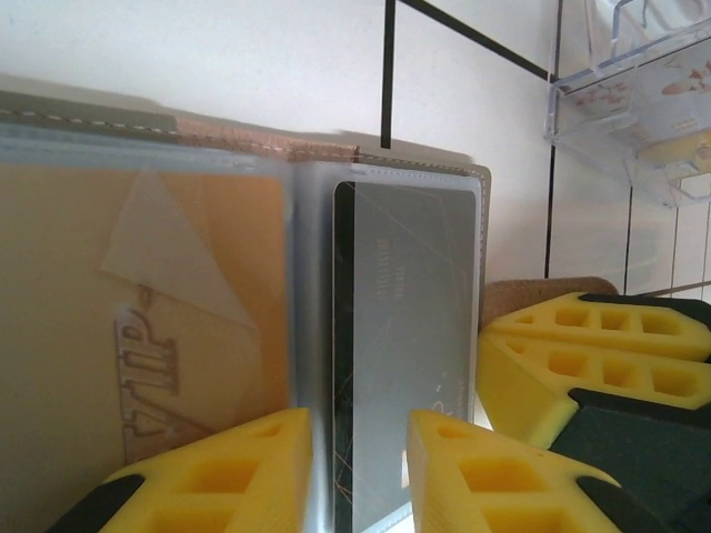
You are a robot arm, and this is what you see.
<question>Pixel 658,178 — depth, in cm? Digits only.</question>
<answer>27</answer>
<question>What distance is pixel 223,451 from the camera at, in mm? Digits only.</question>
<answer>72</answer>
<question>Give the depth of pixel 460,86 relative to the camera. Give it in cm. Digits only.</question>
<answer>14</answer>
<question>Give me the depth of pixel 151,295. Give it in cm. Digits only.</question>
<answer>8</answer>
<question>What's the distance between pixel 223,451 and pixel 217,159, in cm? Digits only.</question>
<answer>5</answer>
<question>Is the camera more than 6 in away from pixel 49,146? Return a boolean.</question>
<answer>False</answer>
